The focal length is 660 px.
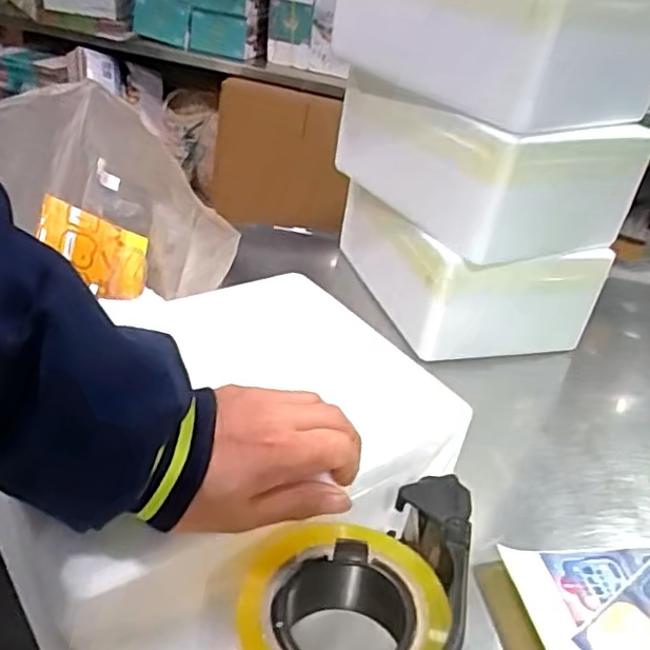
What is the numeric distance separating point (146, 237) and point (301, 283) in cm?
48.1

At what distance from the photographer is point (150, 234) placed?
3.228 feet

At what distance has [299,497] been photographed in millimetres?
347

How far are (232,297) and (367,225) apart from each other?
33.5 cm

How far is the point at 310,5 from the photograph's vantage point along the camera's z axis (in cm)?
246.4

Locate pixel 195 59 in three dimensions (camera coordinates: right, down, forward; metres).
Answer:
(-0.502, -1.028, 2.516)

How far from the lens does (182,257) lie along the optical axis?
36.22 inches

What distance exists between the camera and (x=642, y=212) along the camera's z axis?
2.33 meters

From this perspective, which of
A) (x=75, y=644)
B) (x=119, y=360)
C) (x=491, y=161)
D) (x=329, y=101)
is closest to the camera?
(x=119, y=360)

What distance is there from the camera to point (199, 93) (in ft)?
8.69

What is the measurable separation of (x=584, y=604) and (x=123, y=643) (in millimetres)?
347

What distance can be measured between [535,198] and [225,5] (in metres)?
2.14

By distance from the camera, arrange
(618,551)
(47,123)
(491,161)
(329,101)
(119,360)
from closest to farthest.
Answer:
(119,360) → (618,551) → (491,161) → (47,123) → (329,101)

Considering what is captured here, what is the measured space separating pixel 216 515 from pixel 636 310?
792mm

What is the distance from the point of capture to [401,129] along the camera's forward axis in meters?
0.73

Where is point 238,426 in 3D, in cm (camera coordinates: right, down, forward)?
(-4.5, 5.3, 34.4)

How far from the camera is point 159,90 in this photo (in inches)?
104.77

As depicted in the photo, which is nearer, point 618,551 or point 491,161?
point 618,551

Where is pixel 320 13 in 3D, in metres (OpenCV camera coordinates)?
(-0.016, -1.189, 2.475)

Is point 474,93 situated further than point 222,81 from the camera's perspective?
No

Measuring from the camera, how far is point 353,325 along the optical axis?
0.56 metres

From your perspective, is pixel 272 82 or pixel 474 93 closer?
pixel 474 93

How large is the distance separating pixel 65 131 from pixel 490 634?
0.81 meters
